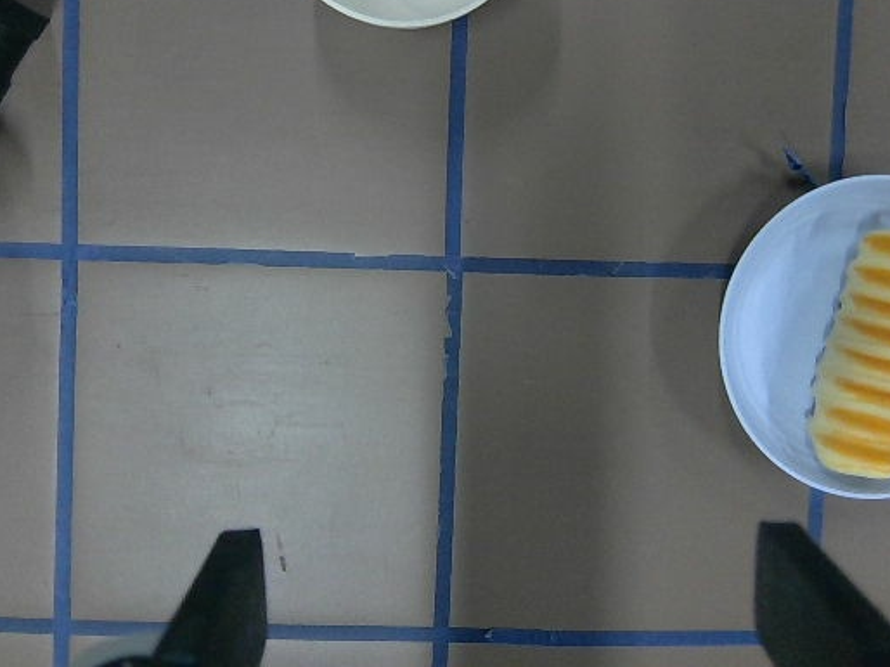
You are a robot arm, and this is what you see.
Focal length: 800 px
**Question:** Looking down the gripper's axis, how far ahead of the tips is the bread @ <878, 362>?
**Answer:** The forward distance from the fingertips along the approach axis to the bread @ <878, 362> is 31.2 centimeters.

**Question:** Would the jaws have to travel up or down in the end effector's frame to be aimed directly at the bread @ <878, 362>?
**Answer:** In the gripper's own frame, the vertical direction toward the bread @ <878, 362> is down.

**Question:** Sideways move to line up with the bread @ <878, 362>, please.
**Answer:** With respect to the gripper tips, the lateral displacement of the bread @ <878, 362> is 24.2 centimeters right.

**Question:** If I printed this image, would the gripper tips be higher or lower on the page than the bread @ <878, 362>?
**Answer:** In the image, the gripper tips appear lower than the bread @ <878, 362>.

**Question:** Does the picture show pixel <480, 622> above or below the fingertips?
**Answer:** Pixel <480, 622> appears below the fingertips in the picture.

